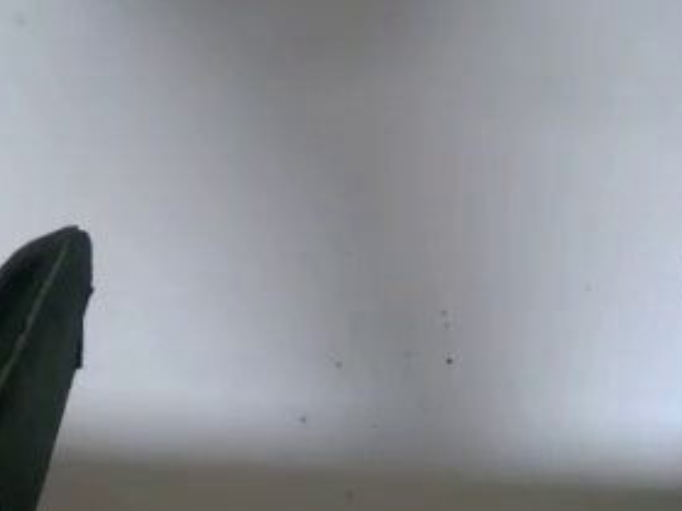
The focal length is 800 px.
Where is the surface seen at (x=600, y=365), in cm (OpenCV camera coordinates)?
(10.2, 4.3, 31.3)

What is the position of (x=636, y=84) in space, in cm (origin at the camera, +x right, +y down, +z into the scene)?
(11.2, -6.5, 30.4)

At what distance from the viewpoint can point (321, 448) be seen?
1.045 ft

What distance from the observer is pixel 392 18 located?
0.993 feet

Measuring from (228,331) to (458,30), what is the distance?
14.5 cm

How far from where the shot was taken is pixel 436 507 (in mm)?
320

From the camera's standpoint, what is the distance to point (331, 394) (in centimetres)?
31.6

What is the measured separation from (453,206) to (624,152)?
6.8cm

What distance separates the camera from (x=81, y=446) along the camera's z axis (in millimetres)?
319

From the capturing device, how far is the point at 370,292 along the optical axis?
31.2 centimetres

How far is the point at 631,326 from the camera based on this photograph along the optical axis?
311mm

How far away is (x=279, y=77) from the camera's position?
305 mm

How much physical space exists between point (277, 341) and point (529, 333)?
0.099 metres

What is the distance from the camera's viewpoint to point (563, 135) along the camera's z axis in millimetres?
305

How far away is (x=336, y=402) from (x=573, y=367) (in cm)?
9.4

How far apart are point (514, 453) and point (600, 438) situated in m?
0.034

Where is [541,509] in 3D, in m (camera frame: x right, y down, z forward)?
(0.081, 0.103, 0.319)

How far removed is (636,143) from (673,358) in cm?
8.5
